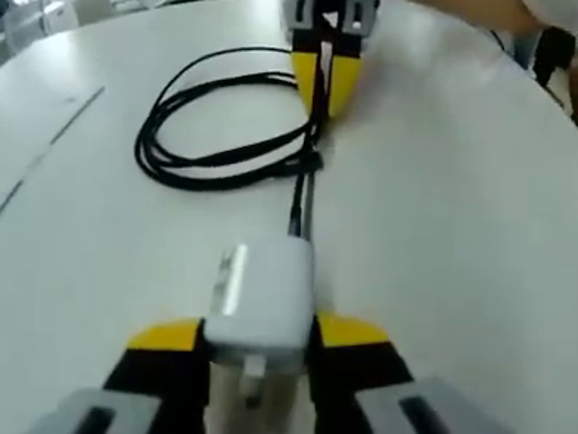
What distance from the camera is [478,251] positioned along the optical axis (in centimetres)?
15.7

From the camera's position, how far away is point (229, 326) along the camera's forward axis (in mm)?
94

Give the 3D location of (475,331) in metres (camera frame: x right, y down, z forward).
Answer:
(0.095, 0.060, 0.128)

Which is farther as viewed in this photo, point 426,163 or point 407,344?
point 426,163

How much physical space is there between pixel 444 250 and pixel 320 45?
172mm

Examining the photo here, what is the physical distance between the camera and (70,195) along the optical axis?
0.19 metres

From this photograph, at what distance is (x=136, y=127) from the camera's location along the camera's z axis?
9.54 inches

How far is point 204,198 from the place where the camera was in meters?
0.19

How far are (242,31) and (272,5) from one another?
0.18 metres

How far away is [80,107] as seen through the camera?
27.8 cm

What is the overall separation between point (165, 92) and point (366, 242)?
243 millimetres

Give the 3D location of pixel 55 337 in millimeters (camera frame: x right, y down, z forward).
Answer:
(-122, 72, 124)

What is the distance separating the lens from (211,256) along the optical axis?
16.2cm

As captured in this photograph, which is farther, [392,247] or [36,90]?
[36,90]

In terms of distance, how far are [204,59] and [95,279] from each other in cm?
28.8

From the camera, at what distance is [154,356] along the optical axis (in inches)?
3.11

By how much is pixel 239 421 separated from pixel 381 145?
0.19m

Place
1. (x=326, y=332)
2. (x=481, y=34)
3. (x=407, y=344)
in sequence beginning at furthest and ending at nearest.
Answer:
(x=481, y=34) → (x=407, y=344) → (x=326, y=332)

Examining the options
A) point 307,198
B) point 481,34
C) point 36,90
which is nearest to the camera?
point 307,198

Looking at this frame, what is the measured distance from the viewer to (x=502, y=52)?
13.94 inches

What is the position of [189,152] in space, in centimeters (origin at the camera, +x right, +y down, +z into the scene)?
(-7.3, -4.7, 21.7)

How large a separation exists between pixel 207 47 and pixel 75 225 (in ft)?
0.98

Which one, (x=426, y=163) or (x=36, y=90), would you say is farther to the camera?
(x=36, y=90)
